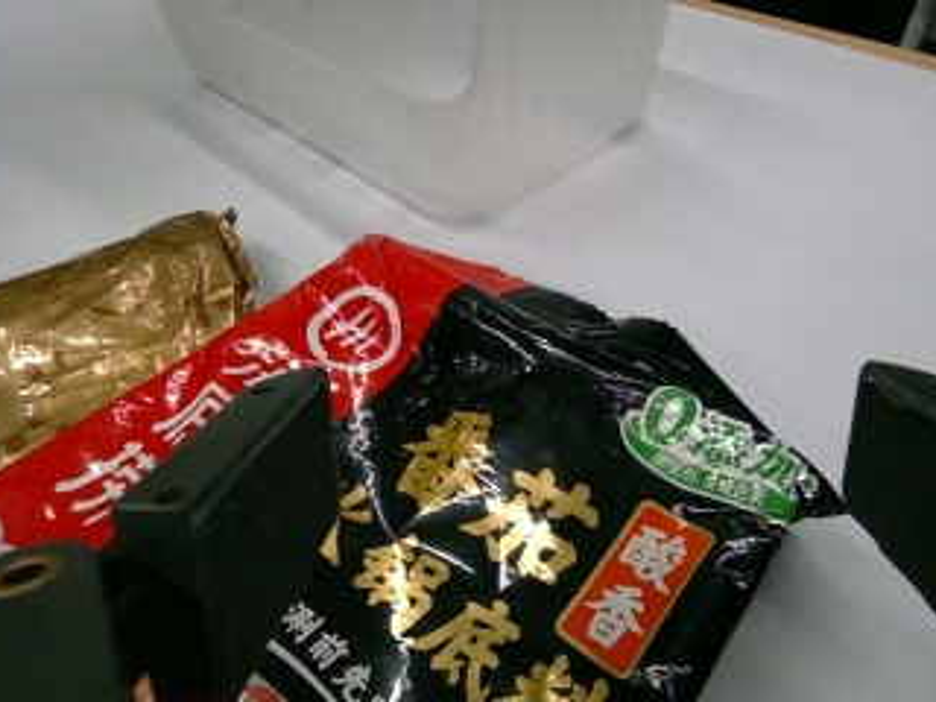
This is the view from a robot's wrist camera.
Question: If you scanned the image starting at its left edge, which would you reach last, the black noodle packet at (574, 489) or the gold packet at (36, 343)?
Answer: the black noodle packet

Question: If you traced a finger across the picture starting from its left side, would it hit the black noodle packet at (574, 489) after the gold packet at (36, 343)?
Answer: yes

